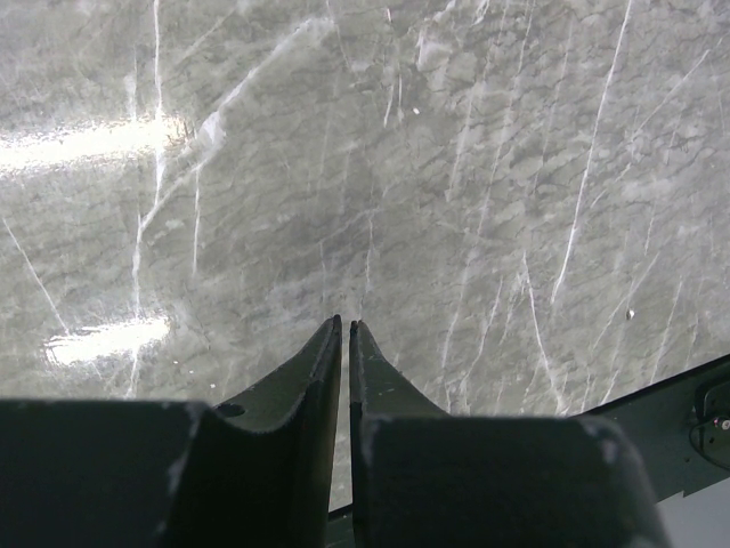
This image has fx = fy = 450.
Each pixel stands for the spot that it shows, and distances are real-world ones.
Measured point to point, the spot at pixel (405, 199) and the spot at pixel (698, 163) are 25.6 centimeters apart.
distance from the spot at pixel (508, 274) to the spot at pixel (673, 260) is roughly 16.2 centimeters
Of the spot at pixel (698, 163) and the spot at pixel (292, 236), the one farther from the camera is the spot at pixel (698, 163).
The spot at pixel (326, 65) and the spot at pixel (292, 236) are 10.0 centimeters apart.
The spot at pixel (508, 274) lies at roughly 31.9 centimeters from the camera.
